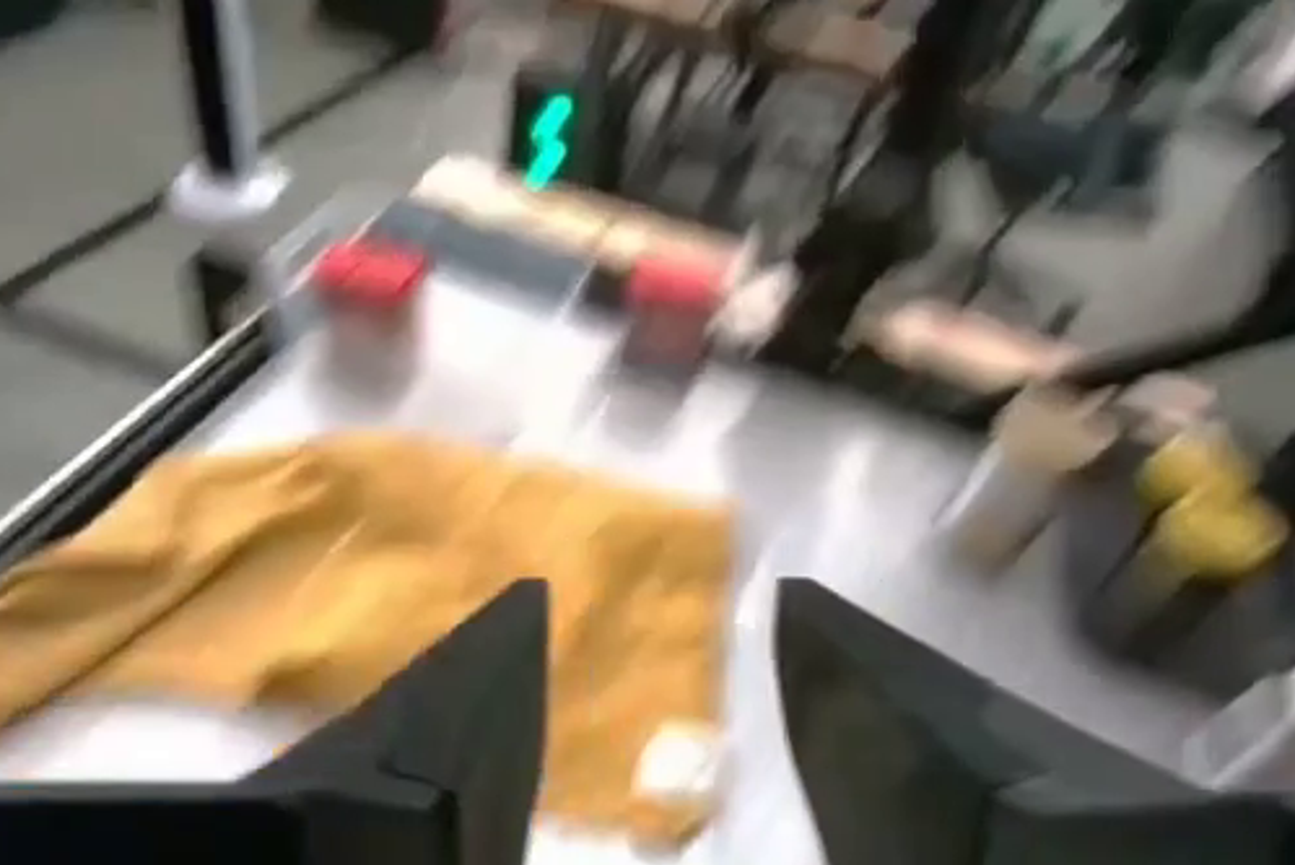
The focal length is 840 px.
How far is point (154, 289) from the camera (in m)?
2.010
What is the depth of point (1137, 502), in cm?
51.3
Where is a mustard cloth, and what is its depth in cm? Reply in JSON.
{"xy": [268, 575], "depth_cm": 45.8}
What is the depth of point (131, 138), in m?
2.517
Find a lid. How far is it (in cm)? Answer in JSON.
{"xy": [1221, 536], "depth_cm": 44.6}
